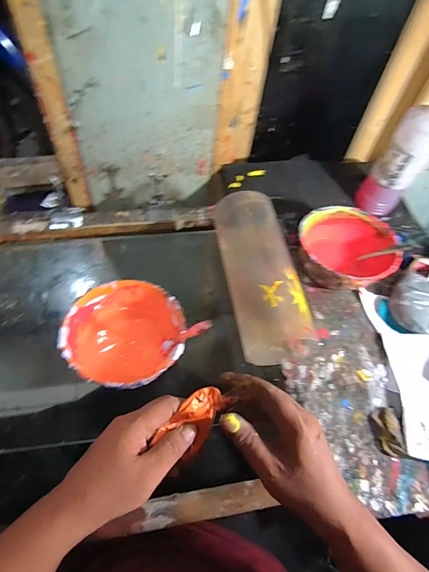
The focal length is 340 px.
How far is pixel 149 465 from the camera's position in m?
0.29

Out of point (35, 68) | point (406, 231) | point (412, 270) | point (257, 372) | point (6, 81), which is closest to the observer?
point (257, 372)

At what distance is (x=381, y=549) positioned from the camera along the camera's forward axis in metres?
0.29

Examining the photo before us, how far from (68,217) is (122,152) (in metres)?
0.18

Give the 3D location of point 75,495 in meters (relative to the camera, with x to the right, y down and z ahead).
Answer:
(-0.121, 0.183, 0.271)

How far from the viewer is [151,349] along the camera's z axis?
52.6 cm

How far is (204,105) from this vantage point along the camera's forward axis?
737mm

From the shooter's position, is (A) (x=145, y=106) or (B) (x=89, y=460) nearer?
(B) (x=89, y=460)

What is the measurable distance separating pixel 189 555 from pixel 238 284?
0.40 meters

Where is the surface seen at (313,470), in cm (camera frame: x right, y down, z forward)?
(8.9, 17.0, 30.0)

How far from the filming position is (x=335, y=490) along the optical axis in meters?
0.30

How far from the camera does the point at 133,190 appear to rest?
842mm

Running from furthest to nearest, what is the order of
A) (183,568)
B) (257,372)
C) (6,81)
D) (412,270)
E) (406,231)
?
1. (6,81)
2. (406,231)
3. (412,270)
4. (257,372)
5. (183,568)

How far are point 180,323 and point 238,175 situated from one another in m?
0.46

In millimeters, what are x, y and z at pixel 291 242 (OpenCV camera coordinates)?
(155, -83, 731)

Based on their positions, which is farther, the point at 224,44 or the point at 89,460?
the point at 224,44

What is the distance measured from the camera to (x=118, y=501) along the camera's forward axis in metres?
0.28

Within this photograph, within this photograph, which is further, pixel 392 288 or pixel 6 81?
pixel 6 81

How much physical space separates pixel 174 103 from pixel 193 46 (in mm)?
98

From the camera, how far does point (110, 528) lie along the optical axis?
399 mm

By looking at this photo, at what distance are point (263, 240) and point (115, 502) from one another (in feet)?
1.60

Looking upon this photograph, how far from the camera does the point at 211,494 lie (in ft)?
1.47

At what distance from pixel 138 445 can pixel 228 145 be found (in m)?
0.69
